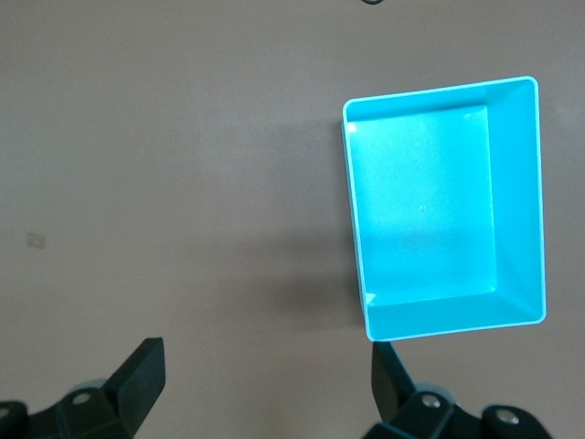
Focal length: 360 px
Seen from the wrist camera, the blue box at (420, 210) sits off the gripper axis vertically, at three centimetres up.
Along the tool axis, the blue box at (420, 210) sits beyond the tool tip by thirty-nine centimetres.
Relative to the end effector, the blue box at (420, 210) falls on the right.
